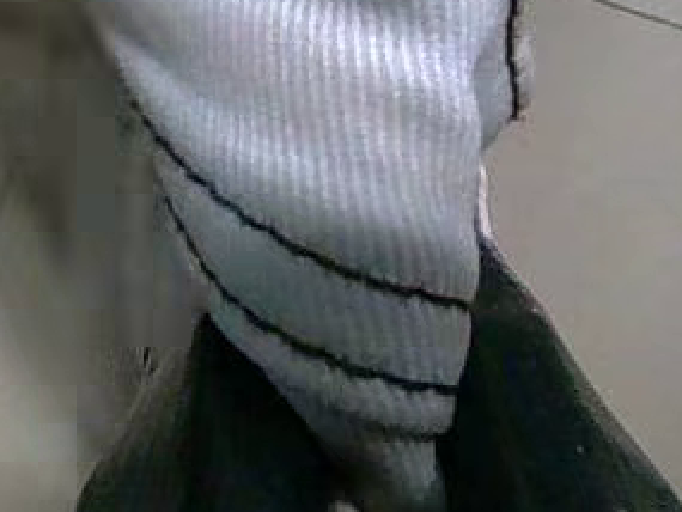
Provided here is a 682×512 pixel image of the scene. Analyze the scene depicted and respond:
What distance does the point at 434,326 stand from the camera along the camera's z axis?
0.06 metres

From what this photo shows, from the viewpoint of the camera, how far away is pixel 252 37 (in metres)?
0.06

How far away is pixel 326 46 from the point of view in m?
0.06

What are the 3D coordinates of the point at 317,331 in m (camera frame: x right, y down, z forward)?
(-0.002, 0.005, 0.063)

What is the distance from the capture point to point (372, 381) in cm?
6.3

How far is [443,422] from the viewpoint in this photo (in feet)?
0.21

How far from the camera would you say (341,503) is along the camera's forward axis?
6.5 cm

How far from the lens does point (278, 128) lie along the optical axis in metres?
0.06

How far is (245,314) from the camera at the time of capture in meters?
0.07

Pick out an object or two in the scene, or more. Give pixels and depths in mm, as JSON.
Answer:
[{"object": "grey ribbed garment", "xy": [295, 99], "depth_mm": 61}]

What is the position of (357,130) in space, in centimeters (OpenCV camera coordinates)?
(0.1, -0.8, 6.0)
